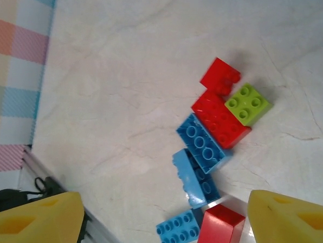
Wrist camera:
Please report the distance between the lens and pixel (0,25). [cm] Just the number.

57

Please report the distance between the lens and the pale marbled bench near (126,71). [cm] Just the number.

37

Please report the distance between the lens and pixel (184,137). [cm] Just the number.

25

